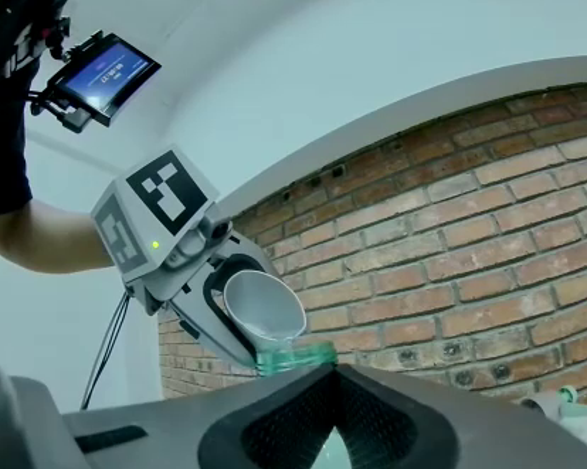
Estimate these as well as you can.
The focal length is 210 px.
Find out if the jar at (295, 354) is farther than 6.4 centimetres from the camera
yes

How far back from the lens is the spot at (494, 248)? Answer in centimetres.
31.3 centimetres

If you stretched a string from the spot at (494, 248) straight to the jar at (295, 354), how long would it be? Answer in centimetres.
43.7 centimetres

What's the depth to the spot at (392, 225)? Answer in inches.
18.5 inches

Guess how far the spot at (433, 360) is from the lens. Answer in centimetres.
32.2 centimetres

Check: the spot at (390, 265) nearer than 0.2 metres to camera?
no

